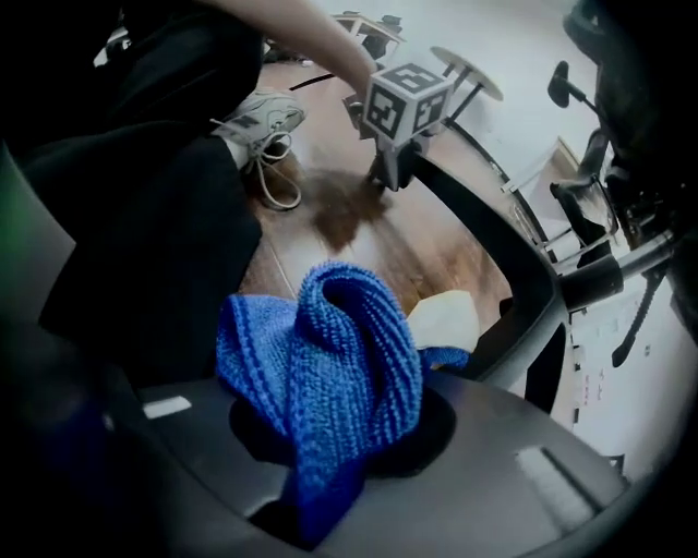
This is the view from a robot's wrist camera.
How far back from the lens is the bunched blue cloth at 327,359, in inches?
2.7

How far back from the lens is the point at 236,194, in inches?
5.8

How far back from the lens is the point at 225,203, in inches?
5.4

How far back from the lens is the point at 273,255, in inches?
7.5

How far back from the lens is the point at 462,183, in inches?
7.2

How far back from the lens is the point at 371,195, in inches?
11.6

